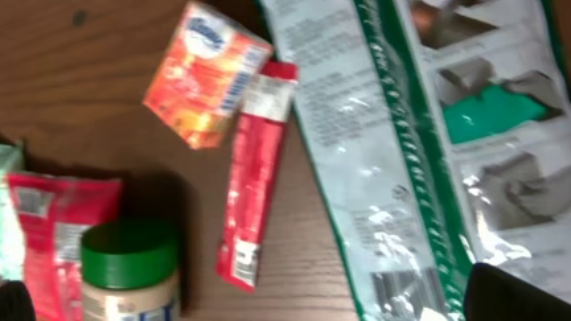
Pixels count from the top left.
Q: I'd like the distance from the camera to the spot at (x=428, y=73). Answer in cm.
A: roughly 22.3 cm
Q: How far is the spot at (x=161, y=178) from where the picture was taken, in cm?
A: roughly 30.6 cm
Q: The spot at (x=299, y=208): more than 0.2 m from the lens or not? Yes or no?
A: yes
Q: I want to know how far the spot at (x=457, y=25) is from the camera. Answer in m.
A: roughly 0.214 m
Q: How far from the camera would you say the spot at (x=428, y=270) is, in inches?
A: roughly 9.6 in
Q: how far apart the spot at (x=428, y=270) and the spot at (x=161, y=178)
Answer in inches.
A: roughly 7.3 in
